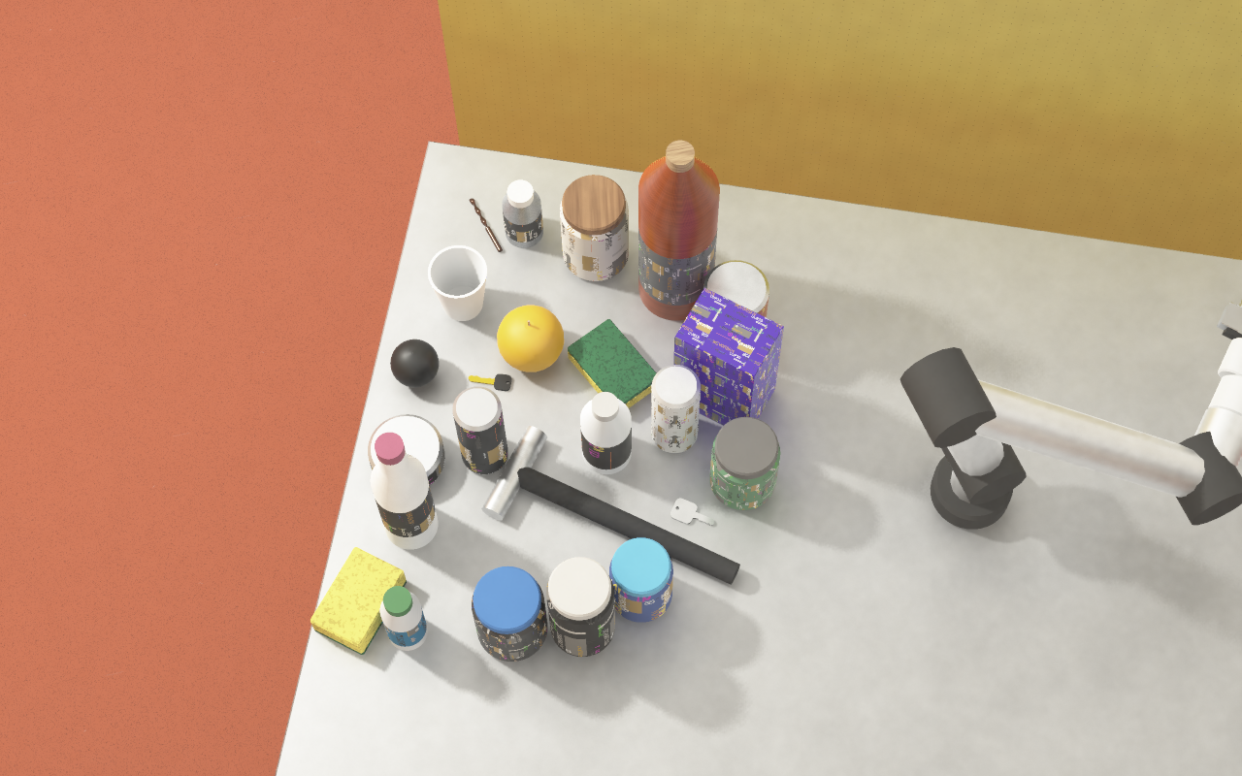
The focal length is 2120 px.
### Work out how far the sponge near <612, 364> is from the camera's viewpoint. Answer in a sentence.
In this image, the depth of the sponge near <612, 364> is roughly 243 centimetres.

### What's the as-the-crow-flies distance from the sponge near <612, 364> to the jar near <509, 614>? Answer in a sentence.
The segment joining the sponge near <612, 364> and the jar near <509, 614> has a length of 35 centimetres.

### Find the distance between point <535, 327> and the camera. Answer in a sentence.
Point <535, 327> is at a depth of 240 centimetres.

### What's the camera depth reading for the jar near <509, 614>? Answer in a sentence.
The jar near <509, 614> lies at roughly 222 centimetres from the camera.

